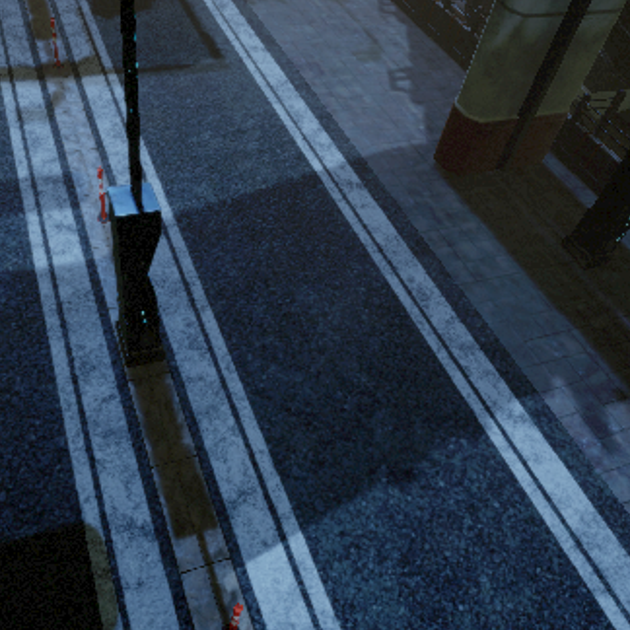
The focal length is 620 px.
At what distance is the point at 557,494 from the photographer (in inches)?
308

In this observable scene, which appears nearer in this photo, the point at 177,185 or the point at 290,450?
the point at 290,450

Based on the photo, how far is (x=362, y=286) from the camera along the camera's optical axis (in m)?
9.60

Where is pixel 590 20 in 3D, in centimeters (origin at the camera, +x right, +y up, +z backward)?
(426, 463, -1030)

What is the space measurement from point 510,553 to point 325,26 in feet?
42.0

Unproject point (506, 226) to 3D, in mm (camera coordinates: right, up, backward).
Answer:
(3265, 1533, -11208)

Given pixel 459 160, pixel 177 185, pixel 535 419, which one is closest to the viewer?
pixel 535 419

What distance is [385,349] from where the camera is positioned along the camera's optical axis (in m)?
8.86

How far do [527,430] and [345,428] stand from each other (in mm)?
2429

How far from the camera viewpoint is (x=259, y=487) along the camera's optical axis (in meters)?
7.13

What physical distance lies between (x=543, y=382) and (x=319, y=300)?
330 cm

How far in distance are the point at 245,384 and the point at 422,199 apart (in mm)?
5228

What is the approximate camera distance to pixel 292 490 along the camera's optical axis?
7182mm

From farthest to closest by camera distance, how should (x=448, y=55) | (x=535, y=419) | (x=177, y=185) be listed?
(x=448, y=55) > (x=177, y=185) > (x=535, y=419)

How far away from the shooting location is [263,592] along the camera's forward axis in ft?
21.0

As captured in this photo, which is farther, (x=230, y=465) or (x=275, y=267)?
(x=275, y=267)

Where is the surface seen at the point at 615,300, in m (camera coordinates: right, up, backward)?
(4.70, 0.23, -10.40)

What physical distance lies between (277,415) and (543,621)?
11.9 ft

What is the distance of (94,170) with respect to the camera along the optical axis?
33.7 feet

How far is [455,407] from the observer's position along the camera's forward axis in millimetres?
8413

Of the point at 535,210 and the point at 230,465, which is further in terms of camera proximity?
the point at 535,210

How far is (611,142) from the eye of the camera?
46.4 ft

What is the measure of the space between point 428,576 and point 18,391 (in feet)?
17.1
